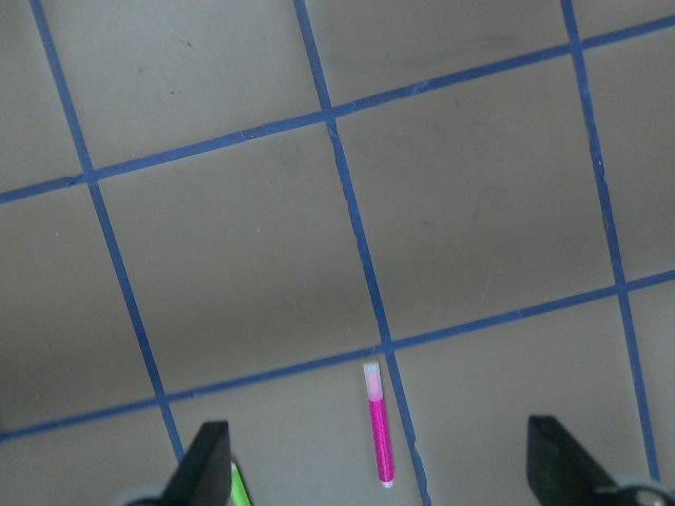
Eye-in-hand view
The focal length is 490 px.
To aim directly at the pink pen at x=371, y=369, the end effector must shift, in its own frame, down.
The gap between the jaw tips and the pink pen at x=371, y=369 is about 34.0 centimetres.
